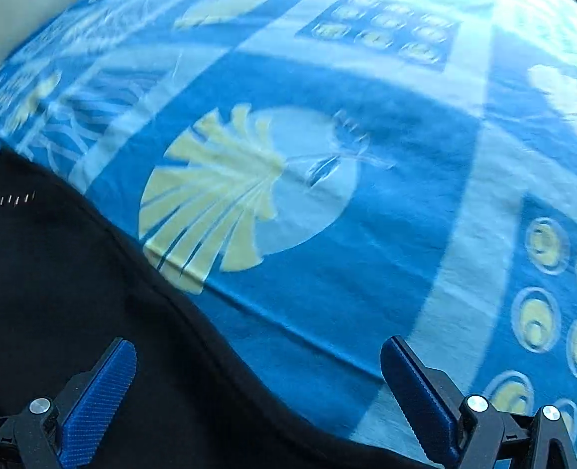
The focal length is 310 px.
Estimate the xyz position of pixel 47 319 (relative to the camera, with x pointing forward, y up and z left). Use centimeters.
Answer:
(12.7, -4.6, 13.5)

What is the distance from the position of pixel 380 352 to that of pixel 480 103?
0.619 feet

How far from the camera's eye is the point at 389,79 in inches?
7.65

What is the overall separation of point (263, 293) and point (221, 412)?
0.056 metres

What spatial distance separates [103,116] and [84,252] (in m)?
0.142

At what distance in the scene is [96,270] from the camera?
144mm

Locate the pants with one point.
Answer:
(56, 295)

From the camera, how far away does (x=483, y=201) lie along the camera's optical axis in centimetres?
14.4

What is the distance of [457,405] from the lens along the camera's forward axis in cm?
6.6

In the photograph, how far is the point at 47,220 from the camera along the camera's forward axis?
0.539ft

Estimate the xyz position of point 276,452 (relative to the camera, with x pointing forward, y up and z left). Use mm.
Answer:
(98, -85, 3)

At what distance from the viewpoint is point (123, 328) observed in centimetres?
12.8

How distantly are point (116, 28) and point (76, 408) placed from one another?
1.711 ft

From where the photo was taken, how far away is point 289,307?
0.430ft

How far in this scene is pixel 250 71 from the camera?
0.215 m

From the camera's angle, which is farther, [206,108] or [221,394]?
[206,108]

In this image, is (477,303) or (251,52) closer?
(477,303)

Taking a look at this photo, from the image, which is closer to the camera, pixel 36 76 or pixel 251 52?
pixel 251 52
